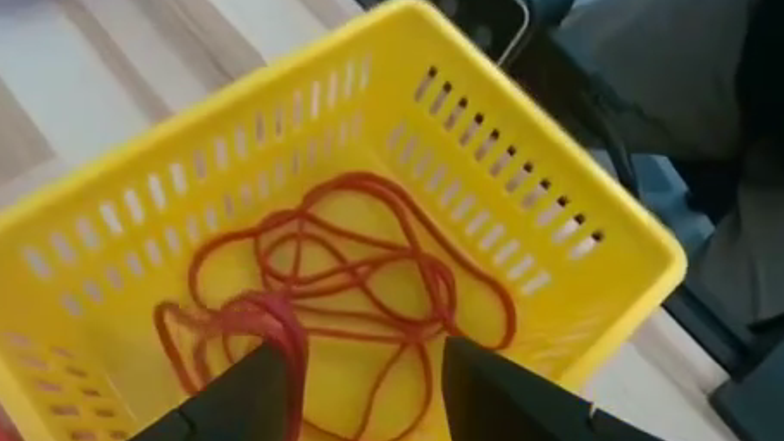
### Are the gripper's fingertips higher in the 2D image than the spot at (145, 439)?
Yes

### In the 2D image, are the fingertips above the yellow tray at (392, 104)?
No

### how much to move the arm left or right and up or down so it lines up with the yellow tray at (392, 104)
14 mm to the right, then 42 mm up

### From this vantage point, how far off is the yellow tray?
Approx. 189 mm

